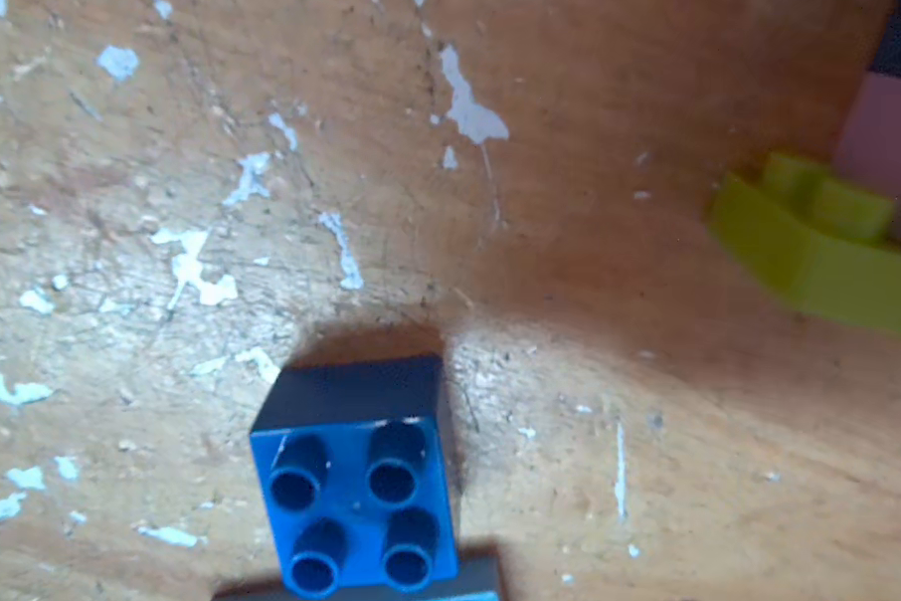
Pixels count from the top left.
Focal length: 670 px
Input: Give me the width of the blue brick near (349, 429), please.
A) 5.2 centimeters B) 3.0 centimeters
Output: B) 3.0 centimeters
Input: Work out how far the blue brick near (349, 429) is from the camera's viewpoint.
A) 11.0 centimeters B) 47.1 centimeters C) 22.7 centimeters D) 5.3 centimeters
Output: A) 11.0 centimeters
